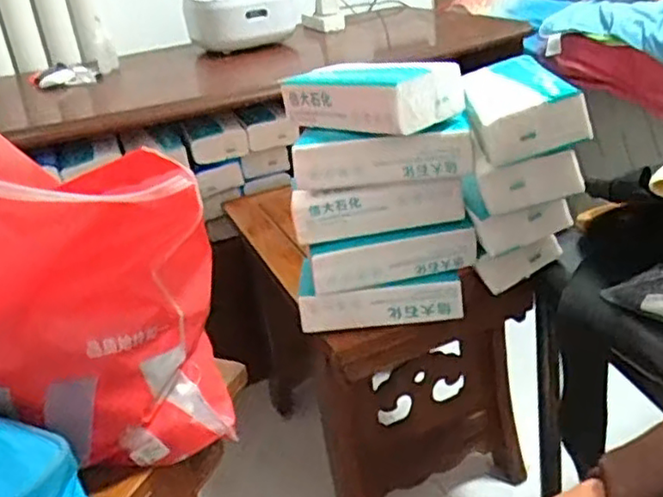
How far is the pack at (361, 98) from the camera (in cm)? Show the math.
Opposite edges: (283, 100), (464, 98)
Real size ≈ 18.1 cm
Size in the image = √((464 − 283)² + (100 − 98)²) = 181 px
Focal length ≈ 660 px
Depth = focal length × real size / size in the image = 660 × 18.1 / 181 = 66.0 cm
